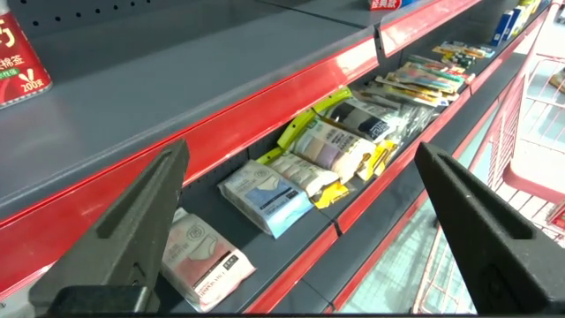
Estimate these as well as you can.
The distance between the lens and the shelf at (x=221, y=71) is 286 mm.
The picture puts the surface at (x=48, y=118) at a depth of 234 mm.
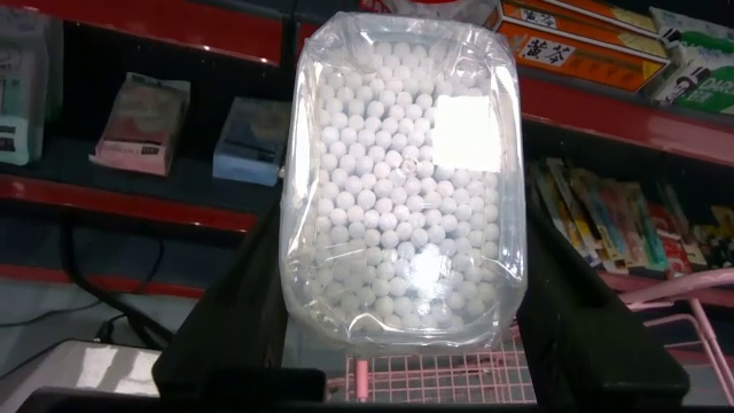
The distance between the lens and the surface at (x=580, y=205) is 831 mm.
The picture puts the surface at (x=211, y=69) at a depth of 788 mm.
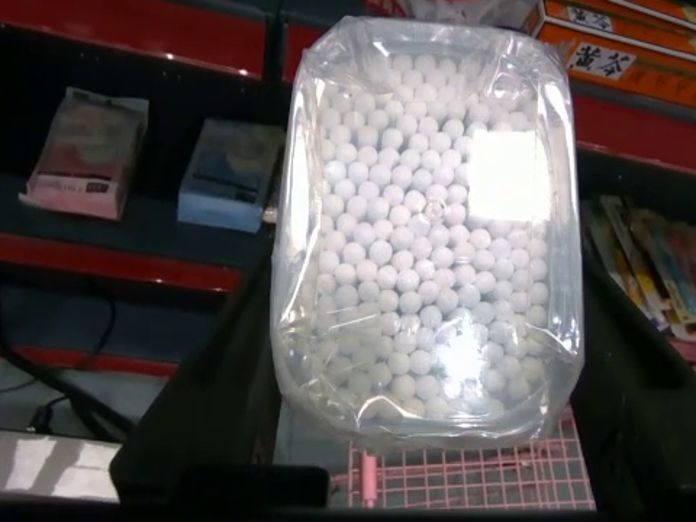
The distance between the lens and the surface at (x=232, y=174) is 731 mm.
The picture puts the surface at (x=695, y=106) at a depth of 380 mm.
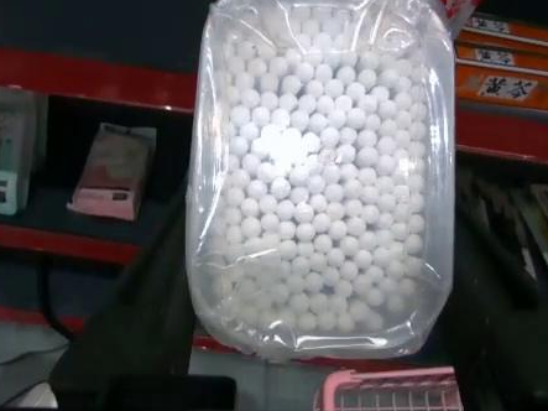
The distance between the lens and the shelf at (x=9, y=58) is 404 mm.
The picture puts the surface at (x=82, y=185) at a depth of 768 mm.
